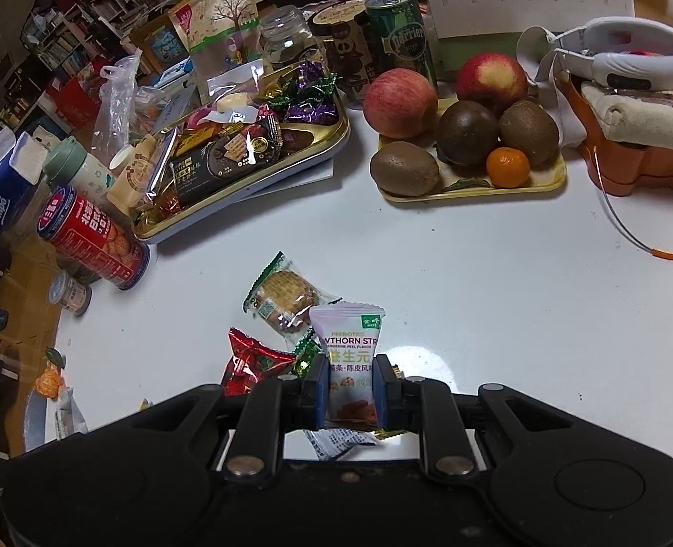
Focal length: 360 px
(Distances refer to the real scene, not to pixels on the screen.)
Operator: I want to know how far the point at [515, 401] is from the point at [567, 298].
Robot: ~211 millimeters
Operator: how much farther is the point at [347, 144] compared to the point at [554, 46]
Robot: ~160 millimeters
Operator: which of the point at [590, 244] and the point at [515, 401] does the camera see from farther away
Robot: the point at [590, 244]
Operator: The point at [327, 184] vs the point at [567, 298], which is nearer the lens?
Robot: the point at [567, 298]
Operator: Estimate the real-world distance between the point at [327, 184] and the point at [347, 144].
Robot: ~62 millimeters
